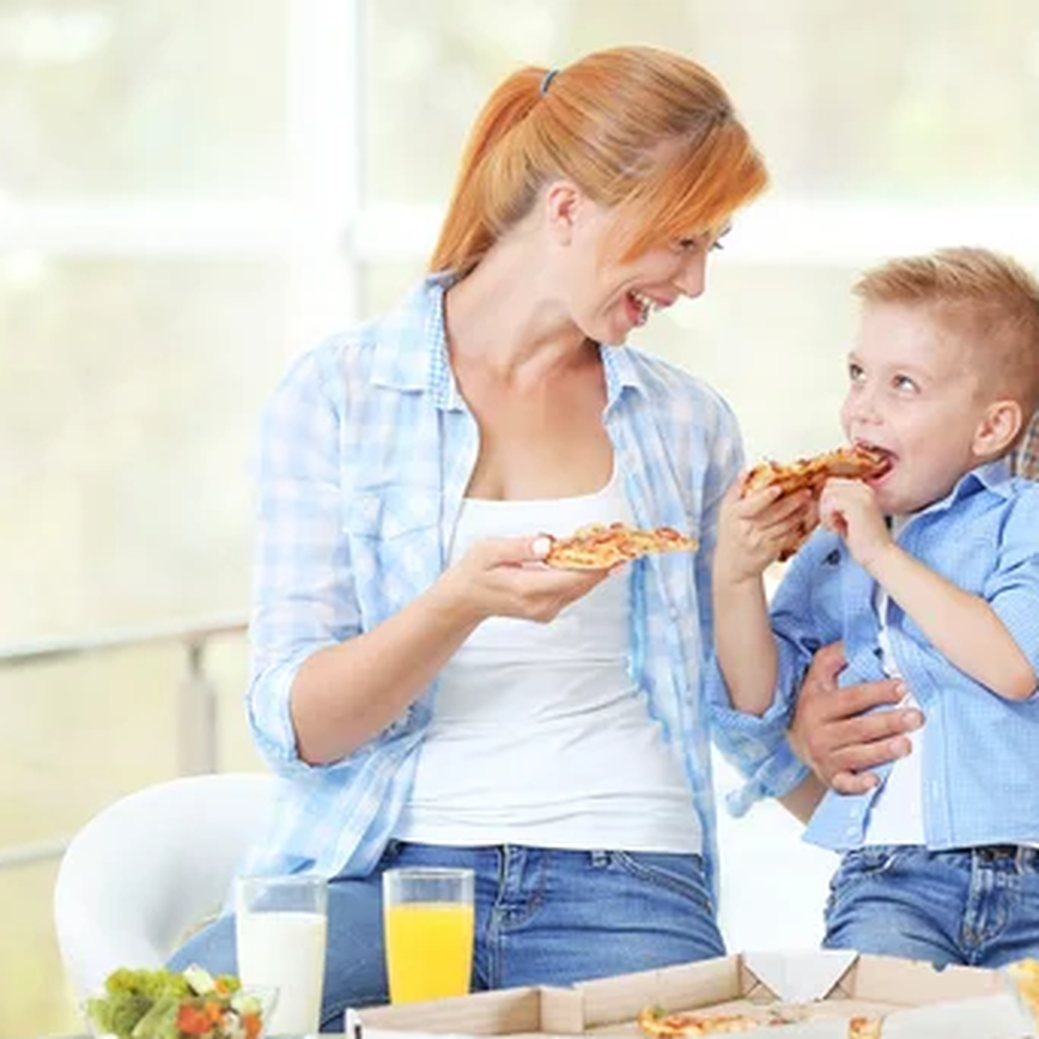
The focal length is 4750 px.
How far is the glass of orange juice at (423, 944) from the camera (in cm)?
381.8
